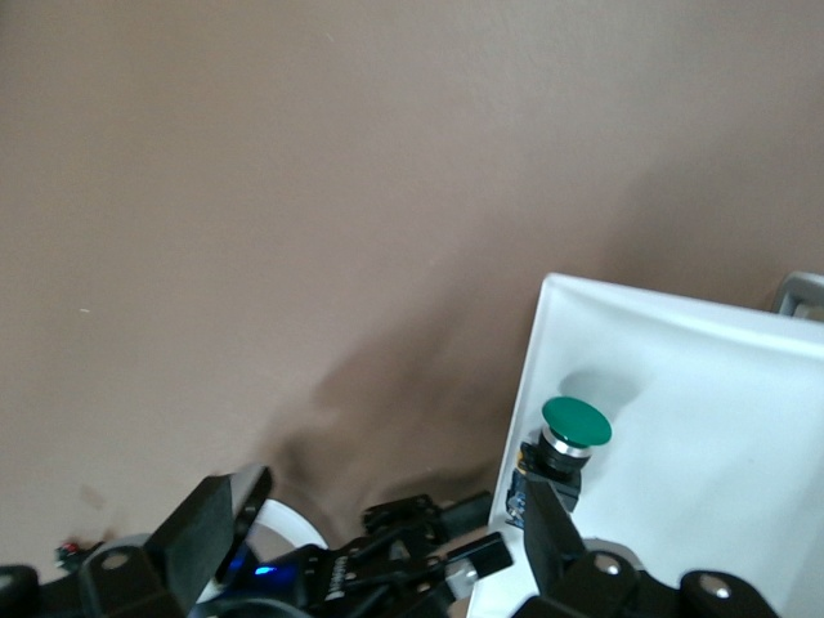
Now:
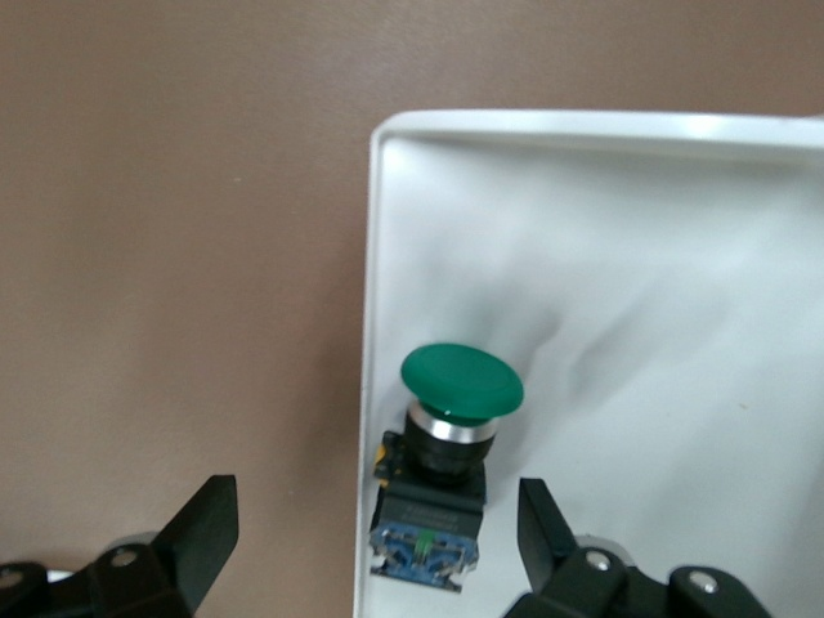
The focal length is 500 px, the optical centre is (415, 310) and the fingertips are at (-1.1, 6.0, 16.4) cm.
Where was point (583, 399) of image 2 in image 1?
[648, 442]
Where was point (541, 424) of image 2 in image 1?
[619, 452]
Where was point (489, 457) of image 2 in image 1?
[585, 467]
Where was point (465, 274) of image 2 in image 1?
[588, 361]
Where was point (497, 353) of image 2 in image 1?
[599, 407]
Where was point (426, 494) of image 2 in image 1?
[546, 481]
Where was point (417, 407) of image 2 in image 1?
[548, 431]
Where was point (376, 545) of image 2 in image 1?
[511, 506]
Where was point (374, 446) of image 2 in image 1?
[515, 448]
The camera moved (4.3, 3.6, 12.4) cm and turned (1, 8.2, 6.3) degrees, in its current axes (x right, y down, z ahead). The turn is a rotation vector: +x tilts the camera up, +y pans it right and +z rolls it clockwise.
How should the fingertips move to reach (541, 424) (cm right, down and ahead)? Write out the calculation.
Same point in image 1: (619, 452)
Lens distortion: small, but the shift is too small to rely on once the turn is undone
Depth by eye ≈ 18.8 cm
Right of the camera = (x - centre x) * depth / focal length = (541 - 415) * 18.8 / 500 = 4.7 cm
Down from the camera = (y - centre y) * depth / focal length = (424 - 310) * 18.8 / 500 = 4.3 cm
Offset = (right, down, depth) - fingertips = (4.7, 4.3, 18.8) - (-1.1, 6.0, 16.4) = (5.8, -1.7, 2.4) cm
Between the fingers? no
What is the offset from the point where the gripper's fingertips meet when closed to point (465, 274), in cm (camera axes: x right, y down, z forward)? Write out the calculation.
Same point in image 1: (588, 361)
Lens distortion: small
Corrected for the turn = (588, 361) rotated by (-1, -8.2, -6.3) degrees = (516, 353)
Shift in y = 353 - 274 = 79 px
Pixels from centre = 353 - 310 = 43 px
Depth = (focal length * move down - pixels from centre * move ahead) / shift = (500 * 3.6 - 43 * 12.4) / 79 = (1800 - 533.2) / 79 = 1266.8 / 79 = 16.0 cm
Right of the camera = (x - centre x) * depth / focal length = (465 - 415) * 16.0 / 500 = 1.6 cm
Down from the camera = (y - centre y) * depth / focal length = (274 - 310) * 16.0 / 500 = -1.2 cm
Offset = (right, down, depth) - fingertips = (1.6, -1.2, 16.0) - (-1.1, 6.0, 16.4) = (2.7, -7.2, -0.4) cm
Between the fingers? no
